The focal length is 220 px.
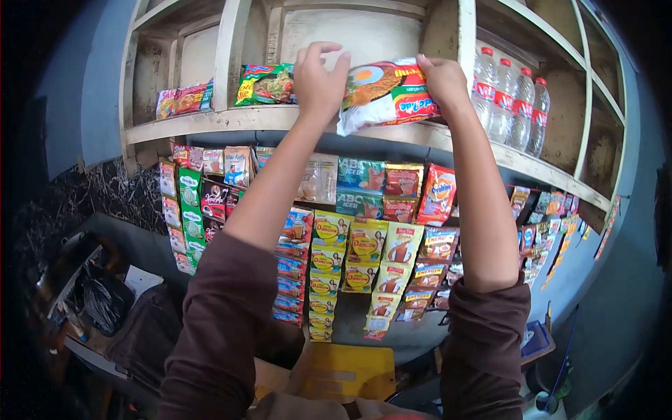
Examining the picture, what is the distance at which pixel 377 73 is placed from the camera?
0.774 ft

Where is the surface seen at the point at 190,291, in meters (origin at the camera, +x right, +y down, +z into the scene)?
(-0.168, 0.083, 0.185)

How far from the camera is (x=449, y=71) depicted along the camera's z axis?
0.185 meters

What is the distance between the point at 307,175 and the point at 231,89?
0.831 ft

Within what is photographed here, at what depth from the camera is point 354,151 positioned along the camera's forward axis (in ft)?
2.034

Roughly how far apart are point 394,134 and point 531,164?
30.3 cm

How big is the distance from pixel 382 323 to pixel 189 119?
84.8 centimetres

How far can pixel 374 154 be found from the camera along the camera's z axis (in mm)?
628

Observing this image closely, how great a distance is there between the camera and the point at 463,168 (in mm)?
202

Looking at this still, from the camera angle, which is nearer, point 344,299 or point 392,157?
point 392,157

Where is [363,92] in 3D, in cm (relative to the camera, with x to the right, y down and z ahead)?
(2.8, -15.8, 24.1)

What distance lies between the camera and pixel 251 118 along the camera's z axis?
0.307 m

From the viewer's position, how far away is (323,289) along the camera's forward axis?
0.641 metres

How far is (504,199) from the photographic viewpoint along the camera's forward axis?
0.184 metres

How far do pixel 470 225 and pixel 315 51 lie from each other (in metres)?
0.287

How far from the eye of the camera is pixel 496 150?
29.3 centimetres

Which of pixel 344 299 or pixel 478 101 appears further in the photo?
pixel 344 299

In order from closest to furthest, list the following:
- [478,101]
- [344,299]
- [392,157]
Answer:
[478,101] → [392,157] → [344,299]

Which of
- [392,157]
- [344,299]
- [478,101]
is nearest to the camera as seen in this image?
[478,101]

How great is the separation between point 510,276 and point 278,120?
384mm

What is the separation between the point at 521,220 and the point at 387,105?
2.010 ft

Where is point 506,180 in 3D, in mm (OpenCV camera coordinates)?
(571, -126, 580)
